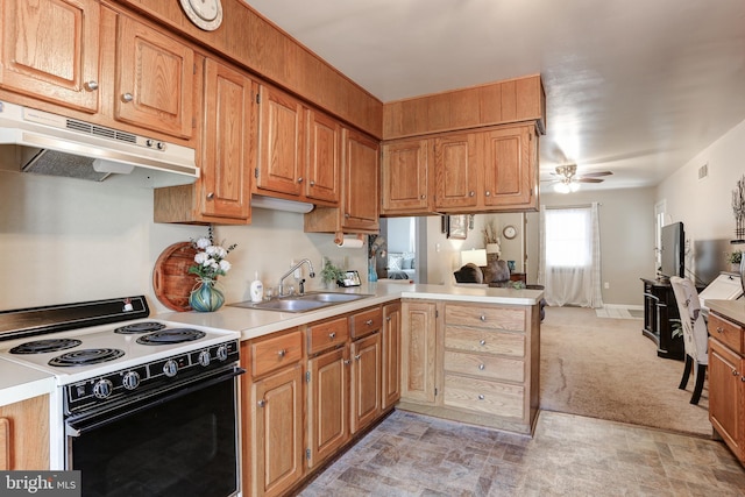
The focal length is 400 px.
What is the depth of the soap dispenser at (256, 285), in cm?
247.1
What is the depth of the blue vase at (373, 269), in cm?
391.8
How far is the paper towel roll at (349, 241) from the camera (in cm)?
328.9
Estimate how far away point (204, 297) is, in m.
2.086
